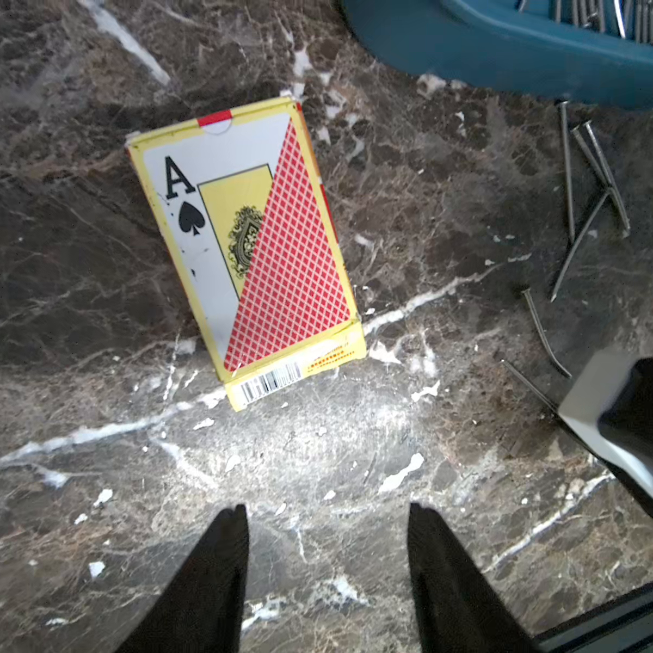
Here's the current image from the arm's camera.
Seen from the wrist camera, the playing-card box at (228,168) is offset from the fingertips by 3.9 cm to the left.
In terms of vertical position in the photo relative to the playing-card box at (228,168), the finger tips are further down.
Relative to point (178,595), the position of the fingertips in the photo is higher.
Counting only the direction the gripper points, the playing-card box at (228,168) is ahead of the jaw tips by 8.7 cm.
